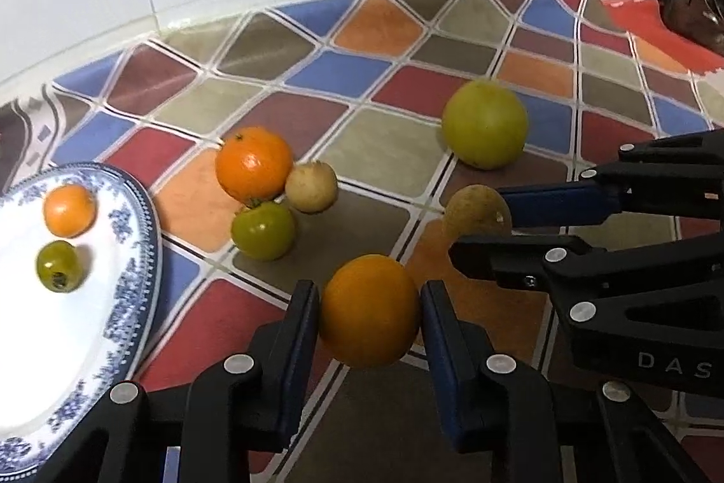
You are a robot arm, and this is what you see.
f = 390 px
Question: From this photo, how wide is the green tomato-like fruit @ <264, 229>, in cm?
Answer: about 3.1 centimeters

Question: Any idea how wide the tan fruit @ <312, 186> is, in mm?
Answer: about 27 millimeters

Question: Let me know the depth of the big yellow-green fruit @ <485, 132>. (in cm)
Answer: about 19.9 centimeters

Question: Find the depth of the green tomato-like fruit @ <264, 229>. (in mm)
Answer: about 170 millimeters

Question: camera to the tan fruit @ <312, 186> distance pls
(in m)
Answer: about 0.190 meters

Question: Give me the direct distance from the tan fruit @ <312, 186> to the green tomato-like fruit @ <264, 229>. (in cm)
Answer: about 3.4 centimeters

